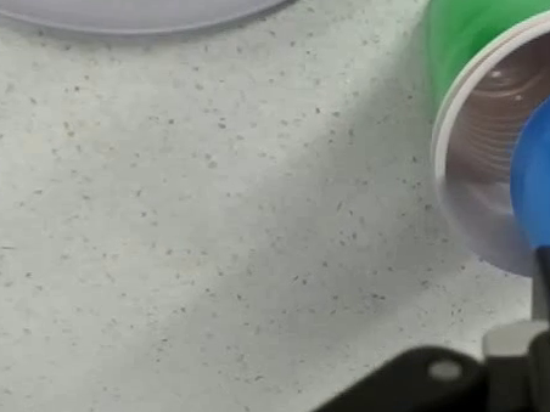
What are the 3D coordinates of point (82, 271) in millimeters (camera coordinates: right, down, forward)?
(-88, 31, 436)

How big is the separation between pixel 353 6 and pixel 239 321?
0.561 feet

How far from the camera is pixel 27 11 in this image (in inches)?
14.01

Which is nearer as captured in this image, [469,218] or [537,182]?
[537,182]

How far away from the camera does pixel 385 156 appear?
0.407 m

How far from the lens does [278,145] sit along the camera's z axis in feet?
1.322

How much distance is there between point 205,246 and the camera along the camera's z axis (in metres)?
0.430

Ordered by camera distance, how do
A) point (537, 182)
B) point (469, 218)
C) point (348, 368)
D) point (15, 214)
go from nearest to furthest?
1. point (537, 182)
2. point (469, 218)
3. point (15, 214)
4. point (348, 368)

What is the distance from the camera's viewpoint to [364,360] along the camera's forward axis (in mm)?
470

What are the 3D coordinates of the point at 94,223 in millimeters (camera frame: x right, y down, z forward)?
(-80, 8, 422)

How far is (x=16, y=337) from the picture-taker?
1.494 feet

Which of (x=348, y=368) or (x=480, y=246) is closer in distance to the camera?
(x=480, y=246)

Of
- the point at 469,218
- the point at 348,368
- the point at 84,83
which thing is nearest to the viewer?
the point at 469,218

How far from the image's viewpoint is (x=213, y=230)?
426 millimetres

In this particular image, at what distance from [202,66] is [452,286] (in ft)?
0.551

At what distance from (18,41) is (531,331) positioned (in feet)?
0.950

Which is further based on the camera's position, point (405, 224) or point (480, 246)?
point (405, 224)

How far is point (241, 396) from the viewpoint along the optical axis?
480 mm

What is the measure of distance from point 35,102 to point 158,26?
6.8 cm

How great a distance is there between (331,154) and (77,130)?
0.357ft

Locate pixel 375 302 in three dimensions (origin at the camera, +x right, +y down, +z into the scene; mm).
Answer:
(51, 49, 450)

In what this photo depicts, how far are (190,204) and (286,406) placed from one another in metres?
0.136

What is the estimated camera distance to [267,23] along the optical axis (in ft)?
1.228
